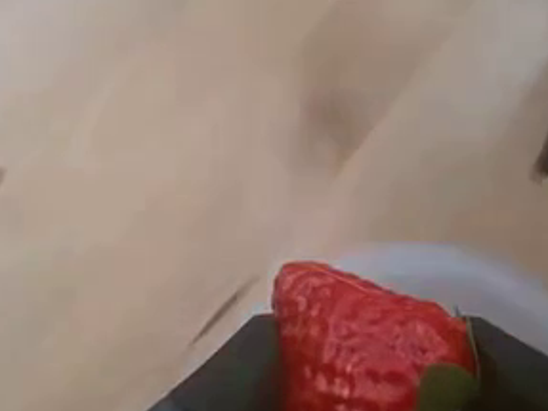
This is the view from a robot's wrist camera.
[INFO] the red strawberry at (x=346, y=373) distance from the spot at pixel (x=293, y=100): 0.184 metres
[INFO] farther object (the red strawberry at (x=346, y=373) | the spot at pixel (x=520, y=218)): the spot at pixel (x=520, y=218)
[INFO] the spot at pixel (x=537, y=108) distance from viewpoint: 0.291 metres
